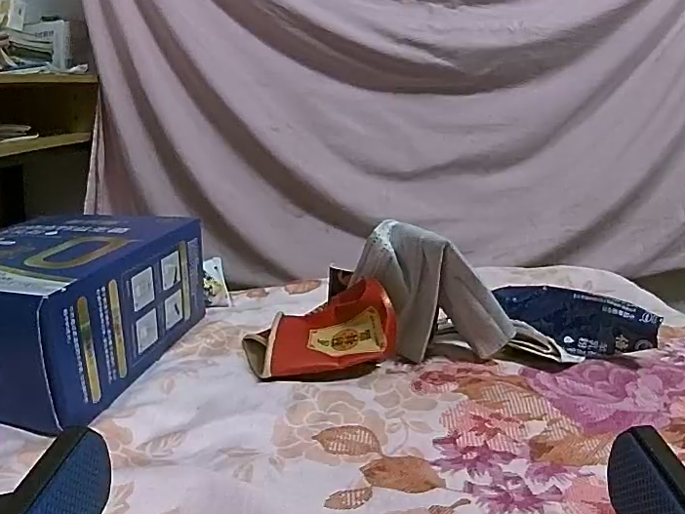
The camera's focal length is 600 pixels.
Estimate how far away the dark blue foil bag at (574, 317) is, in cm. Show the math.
True span ≈ 4.2 cm
Edge pixels: (567, 354), (580, 290)
Apparent span = sqrt((580 - 567)^2 + (354 - 290)^2) = 65 px
Depth = focal length * true span / apparent span = 600 * 4.2 / 65 = 38.8 cm
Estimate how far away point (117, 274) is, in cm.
29.9
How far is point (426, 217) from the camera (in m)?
1.280
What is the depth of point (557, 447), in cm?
25.8
